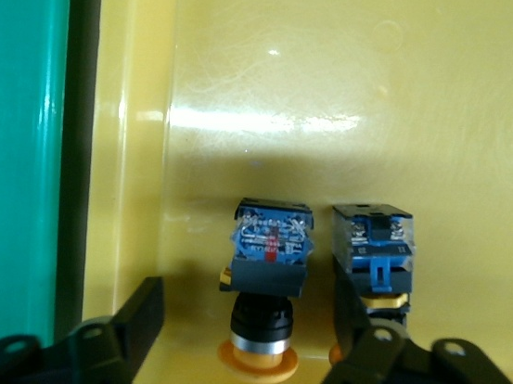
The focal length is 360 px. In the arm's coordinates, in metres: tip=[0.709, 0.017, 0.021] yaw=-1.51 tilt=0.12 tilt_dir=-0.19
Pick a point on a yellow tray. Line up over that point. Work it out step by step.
Yellow tray: at (321, 73)
Spot straight below the gripper: (251, 293)
Error right in the image ≈ 0.035 m
Error up in the image ≈ 0.105 m
Image right, in the arm's axes = (cos(yaw), sin(yaw)) = (cos(-1.51), sin(-1.51)) = (0.061, -0.998)
Image up, in the arm's axes = (-sin(yaw), cos(yaw)) = (0.998, 0.061)
Move = error right · image right + error up · image up = 0.035 · (0.061, -0.998) + 0.105 · (0.998, 0.061) = (0.107, -0.029) m
New position = tip + move = (0.709, 0.017) + (0.107, -0.029) = (0.816, -0.012) m
Length of the move = √(0.107² + (-0.029)²) = 0.111 m
Lined up before moving (within 0.02 m)? 0.111 ≥ 0.02, so no
